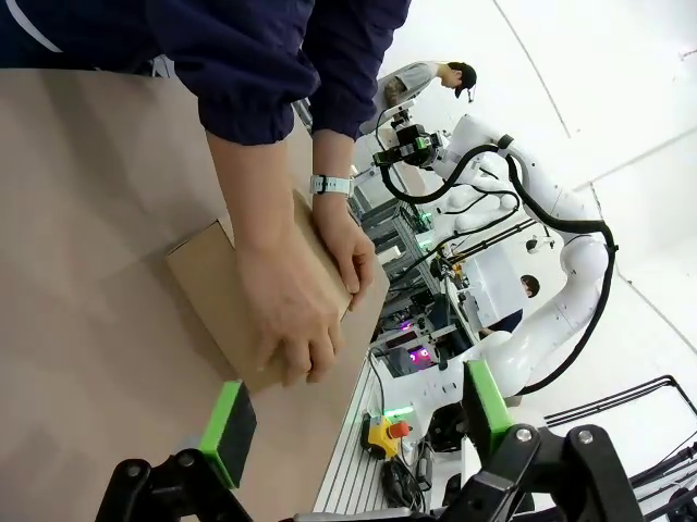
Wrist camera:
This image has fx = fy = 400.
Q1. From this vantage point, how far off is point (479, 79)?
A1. about 3.506 metres

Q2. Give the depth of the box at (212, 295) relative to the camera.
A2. about 0.395 metres

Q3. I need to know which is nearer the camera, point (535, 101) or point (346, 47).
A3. point (346, 47)

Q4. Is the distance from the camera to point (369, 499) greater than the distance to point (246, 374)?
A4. yep

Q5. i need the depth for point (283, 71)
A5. about 0.280 metres

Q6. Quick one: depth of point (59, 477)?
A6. about 0.191 metres

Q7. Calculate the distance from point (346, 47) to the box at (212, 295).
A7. about 0.407 metres

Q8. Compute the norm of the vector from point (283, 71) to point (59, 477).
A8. about 0.347 metres

